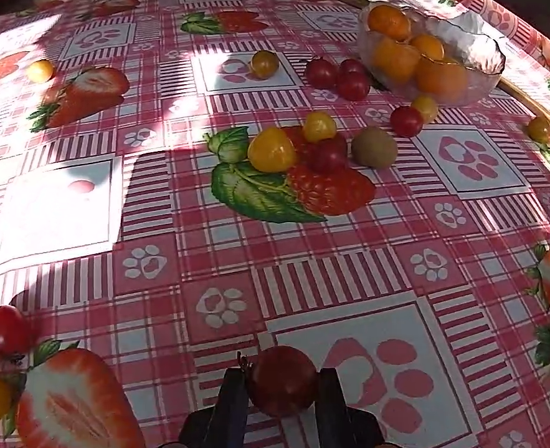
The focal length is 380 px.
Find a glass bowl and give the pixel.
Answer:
[484,48]

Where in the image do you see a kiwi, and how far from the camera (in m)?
(373, 146), 0.200 m

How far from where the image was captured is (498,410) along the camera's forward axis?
4.91 inches

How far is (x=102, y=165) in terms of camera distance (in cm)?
20.3

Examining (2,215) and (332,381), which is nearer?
(332,381)

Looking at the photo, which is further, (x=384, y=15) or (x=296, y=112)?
(x=384, y=15)

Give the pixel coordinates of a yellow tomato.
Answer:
[273, 150]

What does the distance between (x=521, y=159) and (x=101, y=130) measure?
0.293 metres

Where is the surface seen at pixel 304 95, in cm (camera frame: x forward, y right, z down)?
(26.2, 2.0, -9.2)

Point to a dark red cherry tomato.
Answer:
[282,381]

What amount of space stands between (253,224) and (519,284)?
0.140 metres

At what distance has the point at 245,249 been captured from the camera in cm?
16.9

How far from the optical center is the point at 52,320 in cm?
13.9

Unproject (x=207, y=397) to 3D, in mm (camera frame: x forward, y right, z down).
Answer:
(125, -25, 61)

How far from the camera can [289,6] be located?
1.349 feet

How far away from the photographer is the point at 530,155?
25.0 centimetres

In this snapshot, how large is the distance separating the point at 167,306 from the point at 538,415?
167 mm

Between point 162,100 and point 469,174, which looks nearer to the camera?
point 469,174

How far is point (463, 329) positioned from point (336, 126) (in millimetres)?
130

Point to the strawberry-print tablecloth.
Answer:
[403, 241]

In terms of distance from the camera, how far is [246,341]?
5.53 inches

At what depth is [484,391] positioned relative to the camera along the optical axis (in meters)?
0.130
